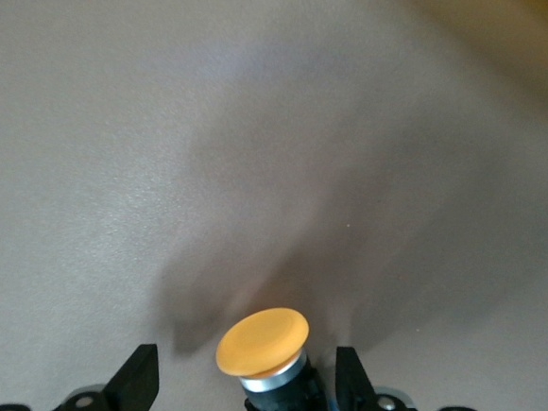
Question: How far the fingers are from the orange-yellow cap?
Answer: 1.2 inches

